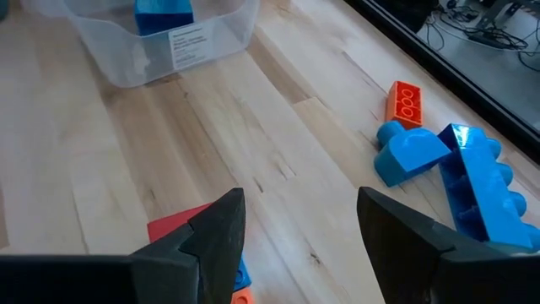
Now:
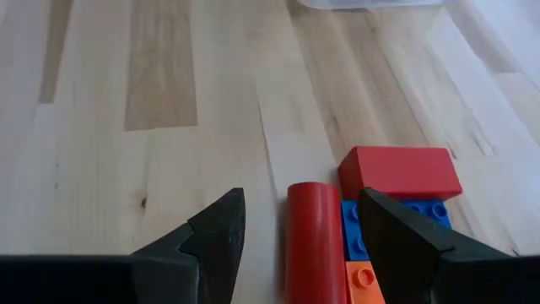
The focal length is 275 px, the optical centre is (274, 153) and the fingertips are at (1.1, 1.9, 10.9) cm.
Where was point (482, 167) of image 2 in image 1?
[285, 191]
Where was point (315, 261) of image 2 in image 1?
out of view
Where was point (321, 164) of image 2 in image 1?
[138, 237]
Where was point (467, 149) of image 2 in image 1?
[271, 179]
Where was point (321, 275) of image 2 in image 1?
out of view
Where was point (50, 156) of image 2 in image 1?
out of view
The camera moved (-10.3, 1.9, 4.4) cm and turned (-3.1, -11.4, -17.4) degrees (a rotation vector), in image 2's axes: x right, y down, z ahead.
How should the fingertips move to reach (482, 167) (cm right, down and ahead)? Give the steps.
Match in image 1: (285, 191)
Lens distortion: small
Without the rotation = (285, 191) rotated by (3.1, 11.4, 17.4) degrees = (330, 187)
Parallax in x = 330 - 482 = -152 px
Pixels from centre = 330 - 274 = 56 px
Depth = (focal length × move right - pixels from centre × move ahead) / parallax = (275 × (-10.3) - 56 × 4.4) / (-152) = (-2832.5 - 246.4) / (-152) = -3078.9 / (-152) = 20.3 cm
Right of the camera ≈ 15.5 cm
Down from the camera ≈ 1.1 cm
From the fingertips = (right, down, depth) - fingertips = (15.5, 1.1, 20.3) - (1.1, 1.9, 10.9) = (14.4, -0.8, 9.4) cm
Between the fingers? no
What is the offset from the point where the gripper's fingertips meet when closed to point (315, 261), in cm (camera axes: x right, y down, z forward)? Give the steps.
Match in image 1: out of view, so can't triangulate
Depth by eye ≈ 12.8 cm
Right of the camera = (x - centre x) × depth / focal length = (315 - 274) × 12.8 / 275 = 1.9 cm
Down from the camera = (y - centre y) × depth / focal length = (261 - 153) × 12.8 / 275 = 5.0 cm
From the fingertips = (right, down, depth) - fingertips = (1.9, 5.0, 12.8) - (1.1, 1.9, 10.9) = (0.8, 3.1, 1.9) cm
Between the fingers? no
